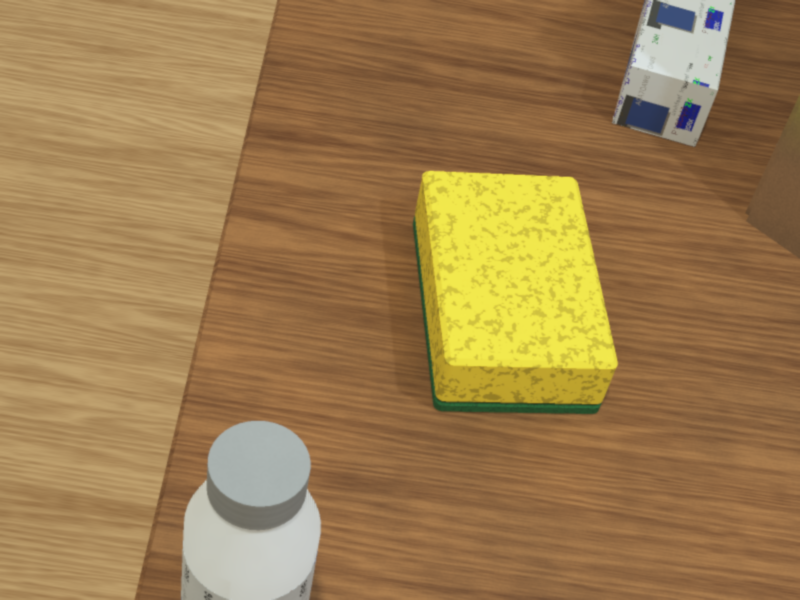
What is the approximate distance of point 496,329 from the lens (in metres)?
0.559

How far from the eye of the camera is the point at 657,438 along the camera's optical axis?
1.891ft

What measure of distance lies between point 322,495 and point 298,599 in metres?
0.094

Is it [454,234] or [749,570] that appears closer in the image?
[749,570]

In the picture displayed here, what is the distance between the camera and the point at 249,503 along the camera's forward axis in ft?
1.316

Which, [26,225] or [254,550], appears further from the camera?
[26,225]

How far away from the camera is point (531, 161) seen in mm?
675

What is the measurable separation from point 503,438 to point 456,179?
0.119 metres

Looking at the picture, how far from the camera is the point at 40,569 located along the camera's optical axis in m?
1.240

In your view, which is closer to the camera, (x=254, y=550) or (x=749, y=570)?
(x=254, y=550)

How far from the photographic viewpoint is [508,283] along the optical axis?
57.6 cm

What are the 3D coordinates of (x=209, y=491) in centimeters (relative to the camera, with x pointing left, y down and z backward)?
(5.6, 5.6, -41.1)

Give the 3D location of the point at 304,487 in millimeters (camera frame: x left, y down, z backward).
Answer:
(28, 55, -409)

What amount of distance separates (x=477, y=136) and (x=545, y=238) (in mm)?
104

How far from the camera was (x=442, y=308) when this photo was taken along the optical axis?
1.847 ft

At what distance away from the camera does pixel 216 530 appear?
0.417 m

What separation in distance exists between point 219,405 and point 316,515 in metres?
0.133
